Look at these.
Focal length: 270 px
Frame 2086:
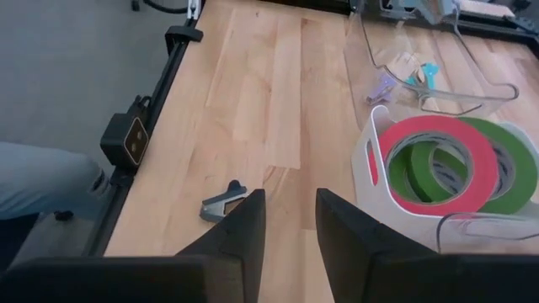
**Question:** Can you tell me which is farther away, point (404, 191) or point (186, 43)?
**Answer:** Point (186, 43), by depth.

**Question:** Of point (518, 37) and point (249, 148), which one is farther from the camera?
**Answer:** Probably point (518, 37).

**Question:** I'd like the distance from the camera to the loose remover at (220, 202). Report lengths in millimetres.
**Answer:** The loose remover at (220, 202) sits about 296 millimeters away.

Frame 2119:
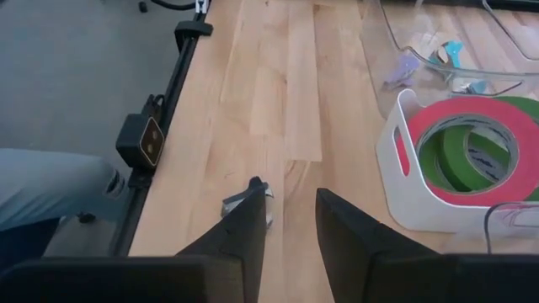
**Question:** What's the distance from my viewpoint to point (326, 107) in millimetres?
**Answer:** Close to 386 millimeters.

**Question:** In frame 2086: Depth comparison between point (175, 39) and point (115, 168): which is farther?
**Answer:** I think point (175, 39).

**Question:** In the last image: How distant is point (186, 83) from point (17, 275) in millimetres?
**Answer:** About 393 millimeters.

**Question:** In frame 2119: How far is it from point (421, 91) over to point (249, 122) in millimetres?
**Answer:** 214 millimeters

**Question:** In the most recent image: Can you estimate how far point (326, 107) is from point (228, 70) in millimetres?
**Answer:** My estimate is 160 millimeters.

